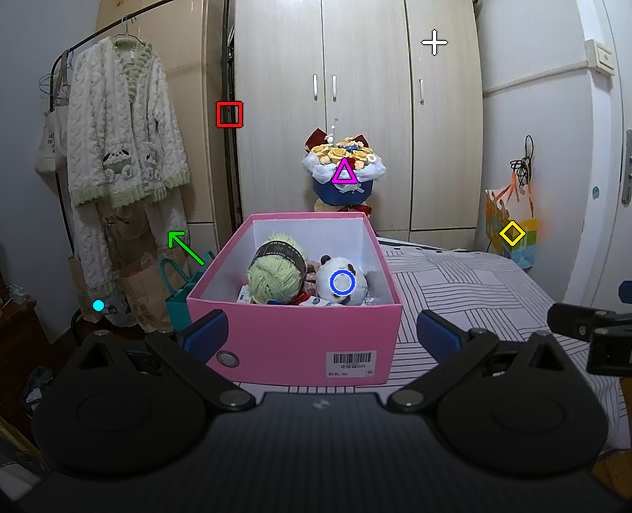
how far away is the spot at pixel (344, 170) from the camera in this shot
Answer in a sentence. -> Measured from the camera, the spot at pixel (344, 170) is 34.5 inches away.
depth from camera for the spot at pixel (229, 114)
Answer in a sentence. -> The spot at pixel (229, 114) appears at a camera distance of 47.8 inches.
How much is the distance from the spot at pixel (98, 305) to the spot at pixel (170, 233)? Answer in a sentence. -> In the real scene, the spot at pixel (98, 305) and the spot at pixel (170, 233) are separated by 19.3 inches, point to point.
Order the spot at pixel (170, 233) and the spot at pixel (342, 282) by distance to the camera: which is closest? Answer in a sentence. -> From the camera's viewpoint, the closer of the spot at pixel (170, 233) and the spot at pixel (342, 282) is the spot at pixel (342, 282).
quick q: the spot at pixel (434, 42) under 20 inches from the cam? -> No
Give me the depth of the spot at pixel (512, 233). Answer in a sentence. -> The spot at pixel (512, 233) is at a depth of 30.8 inches.
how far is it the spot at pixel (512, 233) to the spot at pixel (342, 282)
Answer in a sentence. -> As the crow flies, the spot at pixel (512, 233) to the spot at pixel (342, 282) is 27.6 inches.
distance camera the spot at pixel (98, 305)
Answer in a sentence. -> In this image, the depth of the spot at pixel (98, 305) is roughly 40.7 inches.
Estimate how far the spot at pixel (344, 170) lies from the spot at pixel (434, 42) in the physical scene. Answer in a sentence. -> Taking depth into account, the spot at pixel (434, 42) and the spot at pixel (344, 170) are 29.4 inches apart.
